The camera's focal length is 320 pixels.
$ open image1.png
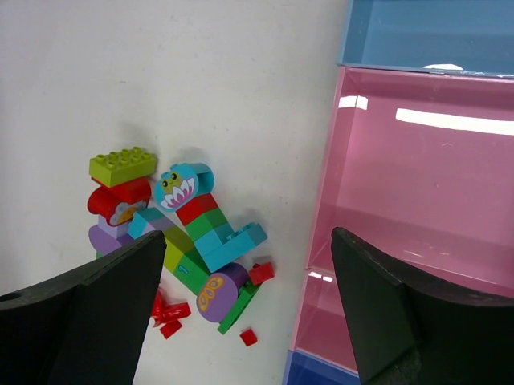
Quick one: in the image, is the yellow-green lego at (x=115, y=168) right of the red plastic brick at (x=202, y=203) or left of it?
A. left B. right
A. left
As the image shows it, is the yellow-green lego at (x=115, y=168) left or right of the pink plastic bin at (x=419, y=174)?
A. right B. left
B. left
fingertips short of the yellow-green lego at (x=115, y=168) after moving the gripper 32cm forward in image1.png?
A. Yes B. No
B. No
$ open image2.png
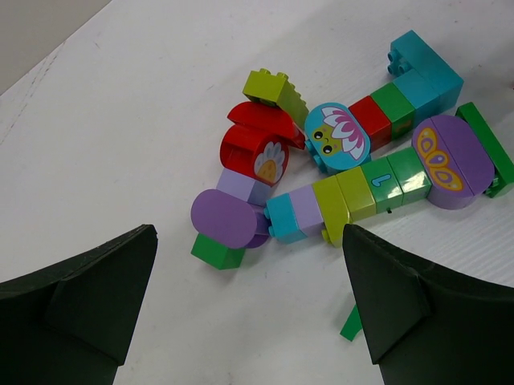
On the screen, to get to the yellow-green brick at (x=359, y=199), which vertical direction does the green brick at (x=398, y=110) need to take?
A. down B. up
A. down
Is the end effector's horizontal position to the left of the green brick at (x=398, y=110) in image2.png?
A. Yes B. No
A. Yes
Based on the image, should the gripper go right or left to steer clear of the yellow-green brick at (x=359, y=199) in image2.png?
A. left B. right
A. left
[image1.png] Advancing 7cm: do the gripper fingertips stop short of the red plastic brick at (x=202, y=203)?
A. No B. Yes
B. Yes
